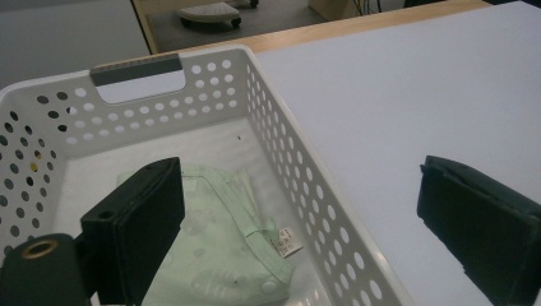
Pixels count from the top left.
Work out how far the basket at 306,172 is from the camera's viewpoint. [m] Roughly is fine. Return JSON. -> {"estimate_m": 0.18}
The point at 507,181 vs the point at 320,179: is the first one nearer the camera? Return JSON. -> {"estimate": false}
Please compute the straight-line distance between the point at 320,179 and the basket at 306,172. [m] Roughly is fine. Return JSON. -> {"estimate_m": 0.02}
does the point at 65,154 exceed 0.4m in distance from the camera
Return JSON. -> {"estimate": false}
